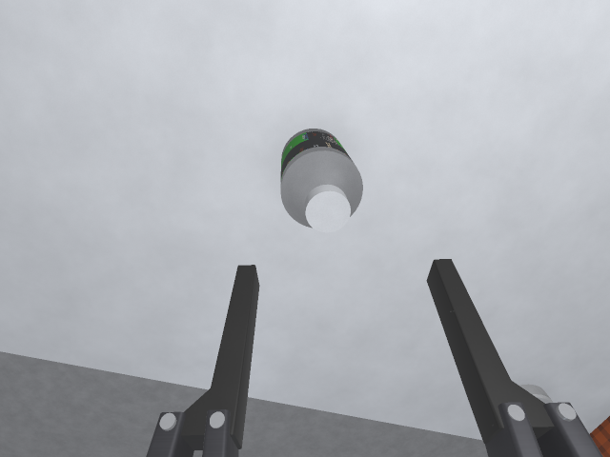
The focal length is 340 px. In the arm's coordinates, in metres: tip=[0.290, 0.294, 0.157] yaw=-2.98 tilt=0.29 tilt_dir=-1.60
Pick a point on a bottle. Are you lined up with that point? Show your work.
Bottle: pixel (319, 181)
Where the gripper would land: (325, 209)
Gap right in the image ~ -0.002 m
Gap up in the image ~ 0.013 m
Image right, in the arm's axes = (cos(yaw), sin(yaw)) = (cos(-2.98), sin(-2.98)) = (-0.987, -0.161)
Image up, in the arm's axes = (-sin(yaw), cos(yaw)) = (0.161, -0.987)
Move = gap right * image right + gap up * image up = -0.002 * (-0.987, -0.161) + 0.013 * (0.161, -0.987) = (0.004, -0.013) m
Target = tip + move = (0.290, 0.294) + (0.004, -0.013) = (0.294, 0.281) m
Distance to move = sqrt(0.004**2 + (-0.013)**2) = 0.014 m
Lined up (within 0.02 m)? 0.014 < 0.02, so yes
